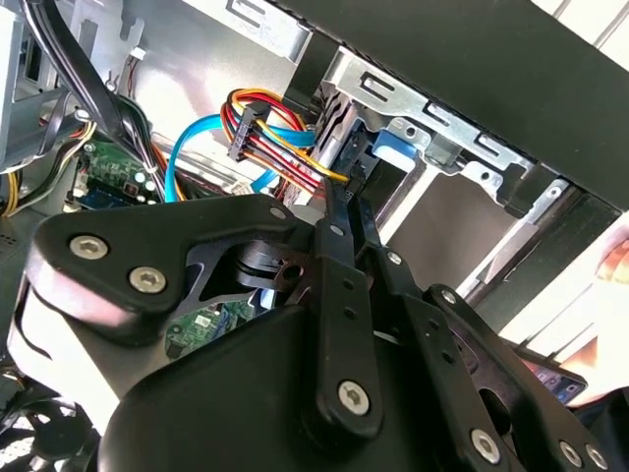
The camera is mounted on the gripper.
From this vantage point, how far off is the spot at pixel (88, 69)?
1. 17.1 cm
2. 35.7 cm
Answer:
1
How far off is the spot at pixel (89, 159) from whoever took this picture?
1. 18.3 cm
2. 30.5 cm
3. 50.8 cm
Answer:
2
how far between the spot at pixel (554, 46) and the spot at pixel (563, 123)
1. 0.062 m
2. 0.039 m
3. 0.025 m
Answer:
3
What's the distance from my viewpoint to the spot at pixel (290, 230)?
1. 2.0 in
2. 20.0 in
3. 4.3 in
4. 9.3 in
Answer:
3
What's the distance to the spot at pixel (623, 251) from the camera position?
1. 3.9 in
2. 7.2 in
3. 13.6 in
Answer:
3
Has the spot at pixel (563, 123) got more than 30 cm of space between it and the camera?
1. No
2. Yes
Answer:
1
